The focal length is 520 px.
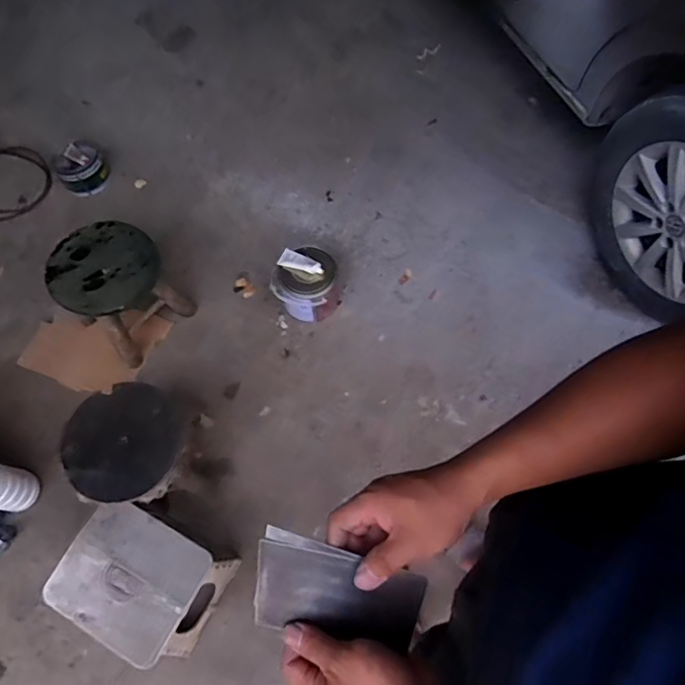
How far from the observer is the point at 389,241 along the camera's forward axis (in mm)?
1620

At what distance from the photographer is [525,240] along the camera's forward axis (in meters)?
1.63

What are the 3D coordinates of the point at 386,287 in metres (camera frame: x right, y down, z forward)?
(0.132, -0.163, 1.550)

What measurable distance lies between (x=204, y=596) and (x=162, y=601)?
14.8cm

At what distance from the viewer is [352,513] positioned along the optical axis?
1.360 ft

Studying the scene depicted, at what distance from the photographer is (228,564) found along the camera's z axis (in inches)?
47.14

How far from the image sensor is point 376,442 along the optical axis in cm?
138.4

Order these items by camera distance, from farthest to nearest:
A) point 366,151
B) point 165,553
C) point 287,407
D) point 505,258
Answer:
point 366,151, point 505,258, point 287,407, point 165,553

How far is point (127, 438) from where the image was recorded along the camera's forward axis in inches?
44.41

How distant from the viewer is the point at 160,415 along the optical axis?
1132mm

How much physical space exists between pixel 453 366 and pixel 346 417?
1.103ft

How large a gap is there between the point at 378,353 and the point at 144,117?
1256 mm

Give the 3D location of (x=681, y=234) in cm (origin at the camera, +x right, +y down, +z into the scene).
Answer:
(85.1, -27.0, 130.6)

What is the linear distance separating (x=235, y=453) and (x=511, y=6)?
148.8cm

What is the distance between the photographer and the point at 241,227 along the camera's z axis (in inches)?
62.55

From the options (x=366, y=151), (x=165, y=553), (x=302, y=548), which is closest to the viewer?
(x=302, y=548)

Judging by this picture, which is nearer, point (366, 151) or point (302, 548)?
point (302, 548)

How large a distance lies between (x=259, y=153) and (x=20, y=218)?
81.9 cm

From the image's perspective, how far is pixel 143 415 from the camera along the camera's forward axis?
3.901 feet

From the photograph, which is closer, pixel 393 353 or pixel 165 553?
pixel 165 553

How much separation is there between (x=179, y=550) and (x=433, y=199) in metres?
1.24

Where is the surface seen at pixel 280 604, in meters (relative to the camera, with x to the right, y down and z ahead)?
(-0.050, 0.213, 0.425)

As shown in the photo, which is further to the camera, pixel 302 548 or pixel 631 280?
pixel 631 280
